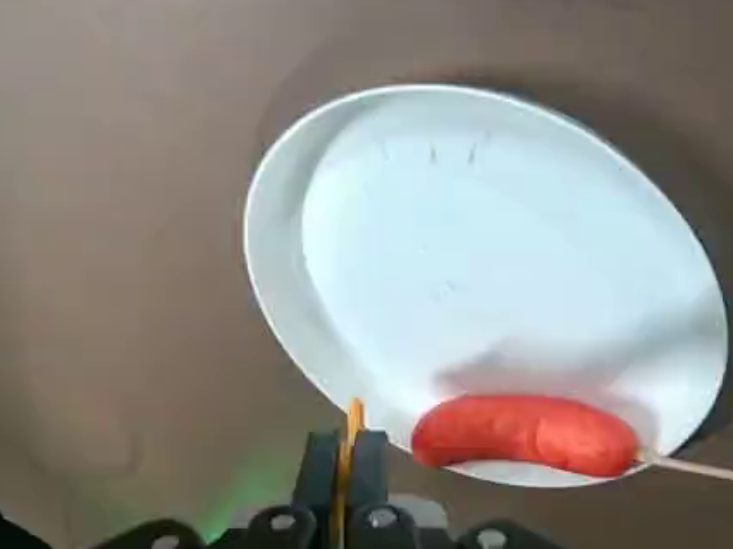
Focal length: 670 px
To centre the sausage in the photo, should the camera be panned right or left? Answer: right
Where should a robot be, left or right of the sausage, to pull it away from the side edge of the picture it's nearest? Answer: left
